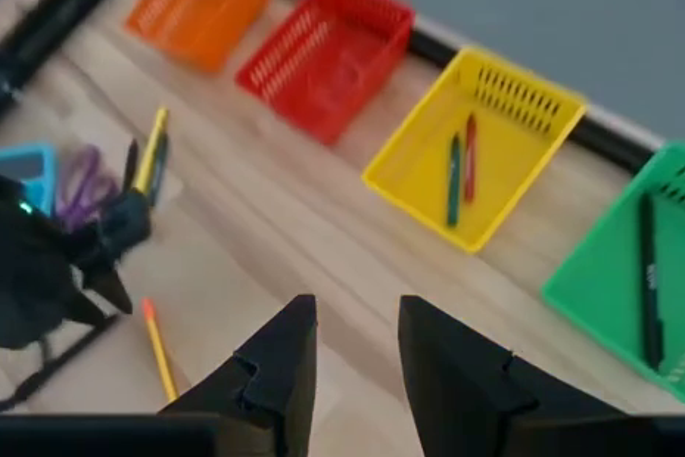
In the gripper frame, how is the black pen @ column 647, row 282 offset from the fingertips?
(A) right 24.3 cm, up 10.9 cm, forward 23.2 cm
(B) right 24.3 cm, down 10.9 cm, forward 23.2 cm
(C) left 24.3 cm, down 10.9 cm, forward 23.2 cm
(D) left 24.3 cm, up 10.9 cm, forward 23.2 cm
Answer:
B
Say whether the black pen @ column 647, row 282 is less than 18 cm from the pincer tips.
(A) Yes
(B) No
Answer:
B
